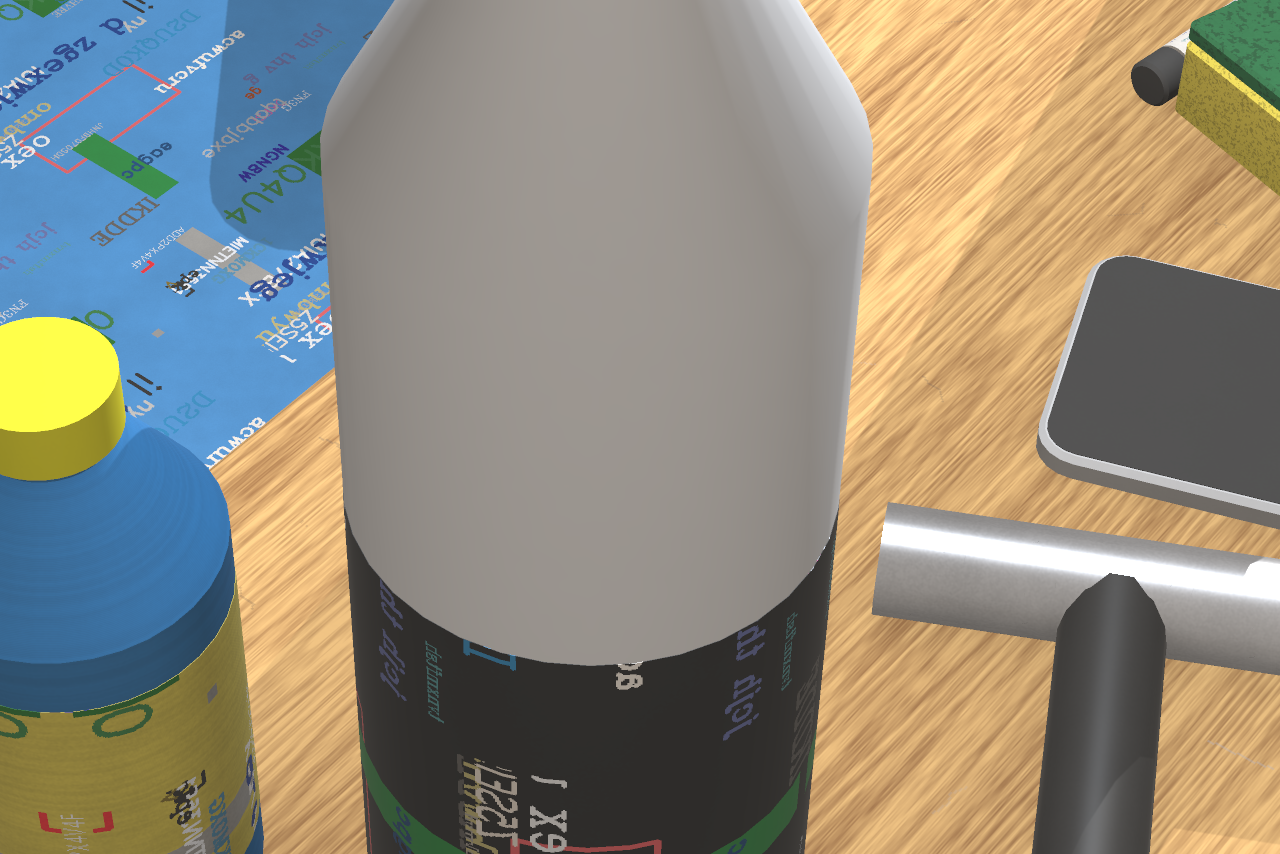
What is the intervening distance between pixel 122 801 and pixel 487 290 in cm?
19.8

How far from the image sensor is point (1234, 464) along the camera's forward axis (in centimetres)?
76.4

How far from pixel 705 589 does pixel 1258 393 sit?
0.300m

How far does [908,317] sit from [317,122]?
1.190 metres

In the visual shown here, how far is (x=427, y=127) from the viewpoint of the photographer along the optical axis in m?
0.471

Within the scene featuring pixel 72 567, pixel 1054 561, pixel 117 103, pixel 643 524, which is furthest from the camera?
pixel 117 103

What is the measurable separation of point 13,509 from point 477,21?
0.561ft

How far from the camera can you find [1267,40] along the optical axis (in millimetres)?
839

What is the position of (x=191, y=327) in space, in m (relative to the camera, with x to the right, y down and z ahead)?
(-0.261, -0.058, 1.828)

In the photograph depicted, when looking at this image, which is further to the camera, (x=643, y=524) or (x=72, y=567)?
(x=72, y=567)

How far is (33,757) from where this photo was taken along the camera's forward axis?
2.009 feet

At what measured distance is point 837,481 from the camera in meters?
0.541

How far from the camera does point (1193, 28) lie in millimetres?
843

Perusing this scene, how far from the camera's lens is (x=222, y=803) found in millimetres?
648

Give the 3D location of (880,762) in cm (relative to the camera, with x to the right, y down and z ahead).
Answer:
(5.4, 7.6, 70.9)

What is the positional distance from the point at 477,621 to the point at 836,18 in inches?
15.94

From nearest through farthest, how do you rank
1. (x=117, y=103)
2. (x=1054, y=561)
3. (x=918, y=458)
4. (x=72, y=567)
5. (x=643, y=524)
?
1. (x=643, y=524)
2. (x=72, y=567)
3. (x=1054, y=561)
4. (x=918, y=458)
5. (x=117, y=103)

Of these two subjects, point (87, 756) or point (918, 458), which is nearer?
point (87, 756)

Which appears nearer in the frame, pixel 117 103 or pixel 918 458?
pixel 918 458

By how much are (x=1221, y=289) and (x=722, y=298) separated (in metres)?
0.361

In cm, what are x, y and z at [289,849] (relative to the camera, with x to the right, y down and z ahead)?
(-7.7, 9.2, 68.8)

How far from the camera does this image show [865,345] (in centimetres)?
80.1

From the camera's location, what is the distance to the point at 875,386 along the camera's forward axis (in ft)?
2.595
